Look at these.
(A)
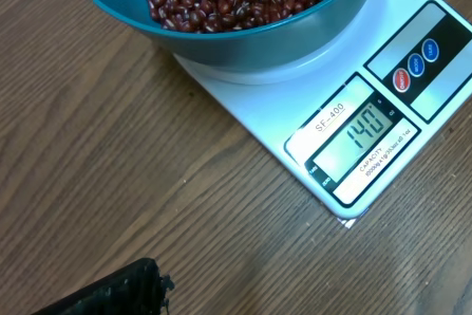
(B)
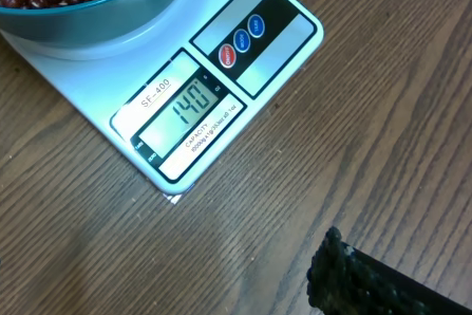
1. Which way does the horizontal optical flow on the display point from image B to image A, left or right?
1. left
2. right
2
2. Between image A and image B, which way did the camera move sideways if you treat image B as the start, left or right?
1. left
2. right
1
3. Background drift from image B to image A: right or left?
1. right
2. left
1
